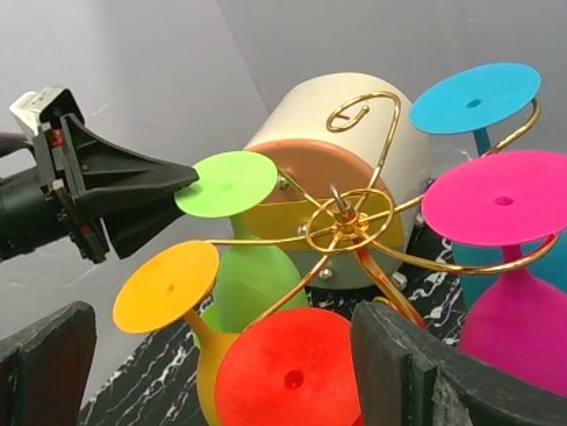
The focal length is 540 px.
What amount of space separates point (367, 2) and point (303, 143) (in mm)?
304

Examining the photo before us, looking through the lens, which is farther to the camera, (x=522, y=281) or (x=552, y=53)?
(x=552, y=53)

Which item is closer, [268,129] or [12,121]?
[268,129]

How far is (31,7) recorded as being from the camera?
28.07 inches

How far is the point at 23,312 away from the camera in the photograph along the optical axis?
738 millimetres

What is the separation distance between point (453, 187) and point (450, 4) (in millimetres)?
530

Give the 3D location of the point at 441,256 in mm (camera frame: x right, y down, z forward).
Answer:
(213, 60, 735)

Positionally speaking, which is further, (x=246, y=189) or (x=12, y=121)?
(x=12, y=121)

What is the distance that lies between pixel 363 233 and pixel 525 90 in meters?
0.12

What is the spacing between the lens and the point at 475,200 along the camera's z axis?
0.26 metres

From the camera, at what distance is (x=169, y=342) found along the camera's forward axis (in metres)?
0.82

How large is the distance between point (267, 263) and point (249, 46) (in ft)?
2.21

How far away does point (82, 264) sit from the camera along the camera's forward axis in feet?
2.61

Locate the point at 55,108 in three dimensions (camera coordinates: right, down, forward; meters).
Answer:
(-0.184, -0.084, 0.425)

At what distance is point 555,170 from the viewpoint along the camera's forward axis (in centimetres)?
25.9

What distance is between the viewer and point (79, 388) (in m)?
0.13

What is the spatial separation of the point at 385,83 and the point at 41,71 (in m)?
0.46

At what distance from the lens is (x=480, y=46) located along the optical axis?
734mm

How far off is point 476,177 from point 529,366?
0.10 m

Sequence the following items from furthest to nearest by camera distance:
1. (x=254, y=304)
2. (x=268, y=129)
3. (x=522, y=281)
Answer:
(x=268, y=129) → (x=254, y=304) → (x=522, y=281)

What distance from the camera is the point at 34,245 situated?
367 mm

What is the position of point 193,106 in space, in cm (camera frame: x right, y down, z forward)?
(-15.4, -17.9, 91.8)

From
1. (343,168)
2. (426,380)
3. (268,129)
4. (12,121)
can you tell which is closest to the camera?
(426,380)
